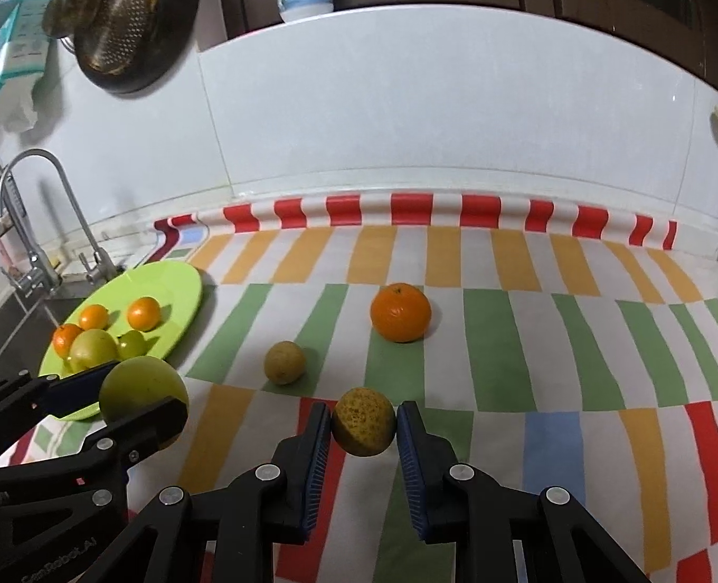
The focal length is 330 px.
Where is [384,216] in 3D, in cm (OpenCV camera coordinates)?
(2.8, -8.3, 35.4)

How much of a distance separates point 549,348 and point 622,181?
258mm

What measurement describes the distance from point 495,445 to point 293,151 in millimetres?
348

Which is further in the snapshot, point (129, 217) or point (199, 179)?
point (129, 217)

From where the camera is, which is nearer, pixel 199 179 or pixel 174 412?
pixel 174 412

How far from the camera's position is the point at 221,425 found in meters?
0.182

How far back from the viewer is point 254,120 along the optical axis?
326 millimetres

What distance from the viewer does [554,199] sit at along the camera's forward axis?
29.8 centimetres

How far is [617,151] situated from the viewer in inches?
10.01

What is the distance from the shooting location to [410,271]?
28.5cm

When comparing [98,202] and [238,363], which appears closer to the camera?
[238,363]

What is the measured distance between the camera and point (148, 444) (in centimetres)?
9.7

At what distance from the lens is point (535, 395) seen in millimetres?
172

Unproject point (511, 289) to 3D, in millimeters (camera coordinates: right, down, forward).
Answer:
(127, -3, 252)

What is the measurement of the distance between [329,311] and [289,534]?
0.669ft

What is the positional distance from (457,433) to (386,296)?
99 millimetres

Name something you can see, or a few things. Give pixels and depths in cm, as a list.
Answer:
- speckled yellow fruit [362, 421]: 10.4 cm

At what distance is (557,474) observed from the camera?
0.130 meters
